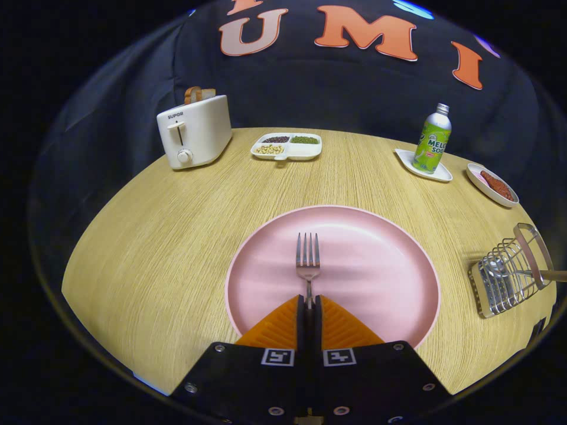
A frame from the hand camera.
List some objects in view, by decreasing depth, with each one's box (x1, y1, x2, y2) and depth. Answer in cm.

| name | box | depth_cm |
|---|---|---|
| white oval dish | [395, 149, 453, 182] | 38.4 |
| white divided tray | [250, 133, 322, 161] | 38.4 |
| green bottle | [412, 103, 451, 174] | 29.2 |
| white toaster | [157, 95, 232, 169] | 28.6 |
| pink plate | [226, 205, 441, 347] | 19.8 |

